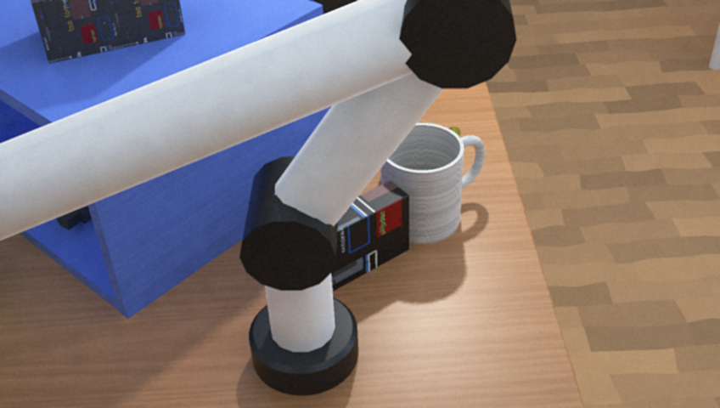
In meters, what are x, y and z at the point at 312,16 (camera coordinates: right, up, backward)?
(-0.043, 0.169, -0.820)

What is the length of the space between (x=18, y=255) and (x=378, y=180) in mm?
361

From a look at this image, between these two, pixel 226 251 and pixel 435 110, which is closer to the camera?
pixel 226 251

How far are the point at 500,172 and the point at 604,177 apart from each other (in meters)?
1.122

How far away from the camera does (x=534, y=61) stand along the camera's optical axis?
237.5cm

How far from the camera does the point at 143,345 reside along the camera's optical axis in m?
0.776

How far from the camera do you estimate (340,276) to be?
0.813m

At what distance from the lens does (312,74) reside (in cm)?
52.2

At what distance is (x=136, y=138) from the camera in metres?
0.515

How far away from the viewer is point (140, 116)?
51.6 cm

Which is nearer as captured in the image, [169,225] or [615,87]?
[169,225]

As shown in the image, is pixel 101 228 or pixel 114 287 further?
pixel 114 287

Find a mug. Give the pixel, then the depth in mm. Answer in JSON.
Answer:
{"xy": [435, 185], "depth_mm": 821}

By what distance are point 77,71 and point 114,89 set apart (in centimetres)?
4.6

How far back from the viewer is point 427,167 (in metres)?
0.897

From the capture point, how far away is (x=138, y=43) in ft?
2.554

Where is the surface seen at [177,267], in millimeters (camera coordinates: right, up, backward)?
(-166, -57, -822)

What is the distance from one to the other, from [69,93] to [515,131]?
153.8cm
